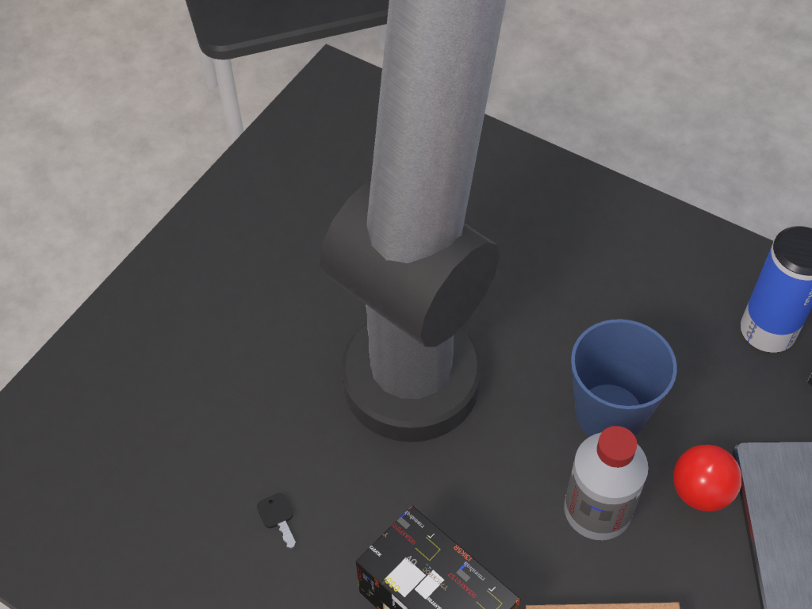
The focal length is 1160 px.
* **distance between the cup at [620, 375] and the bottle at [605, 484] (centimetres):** 16.7
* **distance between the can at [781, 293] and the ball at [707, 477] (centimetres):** 18.1
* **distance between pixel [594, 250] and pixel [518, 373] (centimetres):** 16.6
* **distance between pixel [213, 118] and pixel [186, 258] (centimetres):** 128.4
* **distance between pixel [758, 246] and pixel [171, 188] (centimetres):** 139.8
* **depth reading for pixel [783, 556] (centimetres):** 97.4
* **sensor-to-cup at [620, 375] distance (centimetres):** 106.6
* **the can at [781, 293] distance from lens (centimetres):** 102.2
